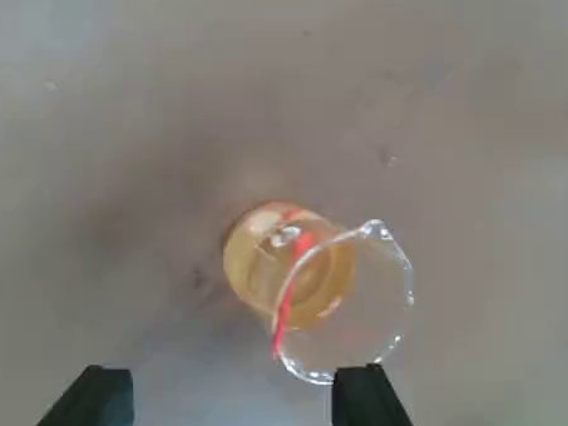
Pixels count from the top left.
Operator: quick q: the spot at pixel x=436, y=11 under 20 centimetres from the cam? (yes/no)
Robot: No
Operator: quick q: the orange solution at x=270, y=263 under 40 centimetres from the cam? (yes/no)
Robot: Yes
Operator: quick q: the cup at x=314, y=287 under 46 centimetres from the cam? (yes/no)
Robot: Yes
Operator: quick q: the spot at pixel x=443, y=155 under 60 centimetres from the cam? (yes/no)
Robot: Yes
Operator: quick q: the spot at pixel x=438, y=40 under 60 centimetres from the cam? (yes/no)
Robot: Yes
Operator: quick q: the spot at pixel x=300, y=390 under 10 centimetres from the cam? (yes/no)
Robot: No
